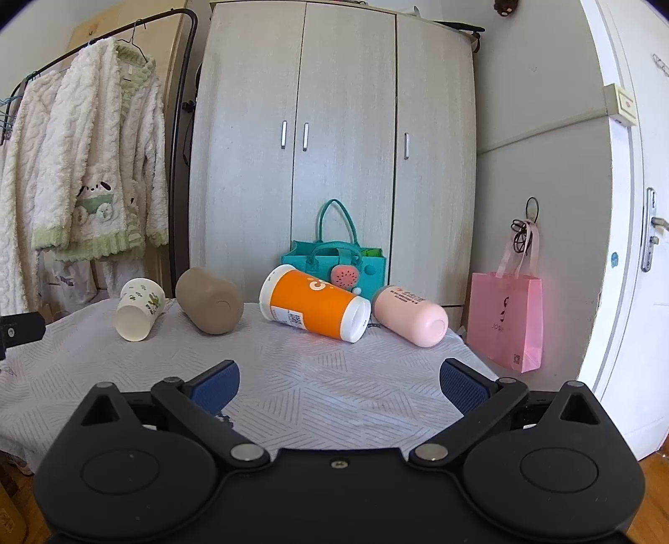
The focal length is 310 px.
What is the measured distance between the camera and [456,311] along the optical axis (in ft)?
3.989

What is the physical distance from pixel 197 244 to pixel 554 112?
3.934 ft

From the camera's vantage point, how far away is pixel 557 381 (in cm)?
65.1

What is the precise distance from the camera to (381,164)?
100.6 centimetres

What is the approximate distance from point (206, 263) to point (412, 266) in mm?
730

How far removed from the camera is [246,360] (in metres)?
0.327

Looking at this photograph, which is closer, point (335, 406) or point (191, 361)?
point (335, 406)

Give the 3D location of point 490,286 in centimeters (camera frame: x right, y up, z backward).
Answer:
(48.6, 1.8, -90.5)

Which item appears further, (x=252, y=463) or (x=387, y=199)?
(x=387, y=199)

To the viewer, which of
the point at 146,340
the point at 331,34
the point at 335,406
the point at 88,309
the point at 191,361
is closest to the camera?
the point at 335,406

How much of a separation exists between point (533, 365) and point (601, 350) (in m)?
0.213

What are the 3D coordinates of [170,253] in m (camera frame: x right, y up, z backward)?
(-0.447, 0.104, -0.749)

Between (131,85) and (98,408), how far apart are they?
3.318 ft

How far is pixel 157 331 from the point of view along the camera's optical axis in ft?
1.216

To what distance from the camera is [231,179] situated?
3.060ft

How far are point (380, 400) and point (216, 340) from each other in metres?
0.218

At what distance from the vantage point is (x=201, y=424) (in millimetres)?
63

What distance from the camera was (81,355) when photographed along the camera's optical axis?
0.276 meters

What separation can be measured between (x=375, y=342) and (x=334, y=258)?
1.599 feet

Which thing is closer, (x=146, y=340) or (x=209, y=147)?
(x=146, y=340)

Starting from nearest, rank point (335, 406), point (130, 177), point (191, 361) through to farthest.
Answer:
point (335, 406), point (191, 361), point (130, 177)

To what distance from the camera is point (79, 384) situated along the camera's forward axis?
224 mm

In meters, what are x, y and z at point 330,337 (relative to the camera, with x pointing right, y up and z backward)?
(-0.009, -0.061, -0.409)
